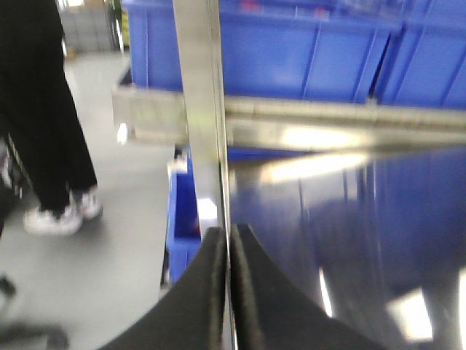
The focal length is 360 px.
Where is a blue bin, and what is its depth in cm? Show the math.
Pixel: (423, 74)
Endpoints: (420, 19), (420, 106)
Apparent size = 106 - 19 = 87 px
True size ≈ 16.4 cm
Depth = focal length · true size / apparent size = 360 · 16.4 / 87 = 67.9 cm
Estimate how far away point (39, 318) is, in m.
1.206
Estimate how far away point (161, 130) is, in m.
0.648
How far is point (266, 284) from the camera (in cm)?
8.1
